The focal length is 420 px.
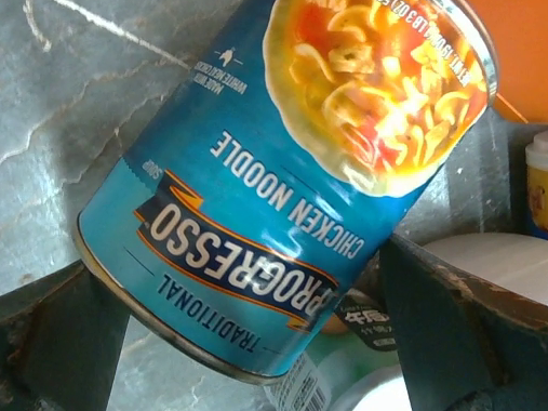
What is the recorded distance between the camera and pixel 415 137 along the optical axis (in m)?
0.105

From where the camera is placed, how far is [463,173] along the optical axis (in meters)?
0.213

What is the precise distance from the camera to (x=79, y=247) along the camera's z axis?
106mm

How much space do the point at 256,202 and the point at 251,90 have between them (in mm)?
27

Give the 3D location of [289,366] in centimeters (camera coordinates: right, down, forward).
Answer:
(0.4, 4.3, 11.5)

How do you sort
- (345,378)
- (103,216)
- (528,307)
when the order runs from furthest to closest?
(345,378) > (103,216) > (528,307)

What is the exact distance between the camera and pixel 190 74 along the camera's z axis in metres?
0.113

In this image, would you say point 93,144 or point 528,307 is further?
point 93,144

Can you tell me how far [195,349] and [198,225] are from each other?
29 mm

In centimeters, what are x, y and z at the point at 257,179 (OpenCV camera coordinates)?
(-0.4, -0.6, 9.6)

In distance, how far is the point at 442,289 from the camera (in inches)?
3.79

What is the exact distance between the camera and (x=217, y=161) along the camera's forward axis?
3.82 inches

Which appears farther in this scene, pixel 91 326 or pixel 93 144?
pixel 93 144

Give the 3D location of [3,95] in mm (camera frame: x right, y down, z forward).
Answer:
(-100, -40, 150)

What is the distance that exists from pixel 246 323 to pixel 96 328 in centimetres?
4.2

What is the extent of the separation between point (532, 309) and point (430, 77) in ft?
0.185

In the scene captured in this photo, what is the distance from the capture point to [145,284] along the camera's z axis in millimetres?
97

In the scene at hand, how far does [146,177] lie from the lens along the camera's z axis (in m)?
0.101

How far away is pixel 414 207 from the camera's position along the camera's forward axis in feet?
0.688

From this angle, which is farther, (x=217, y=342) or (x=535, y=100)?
(x=535, y=100)

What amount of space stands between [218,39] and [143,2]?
6.6 centimetres

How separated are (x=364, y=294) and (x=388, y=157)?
11.8 centimetres

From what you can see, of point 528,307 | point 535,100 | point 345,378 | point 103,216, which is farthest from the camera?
point 535,100
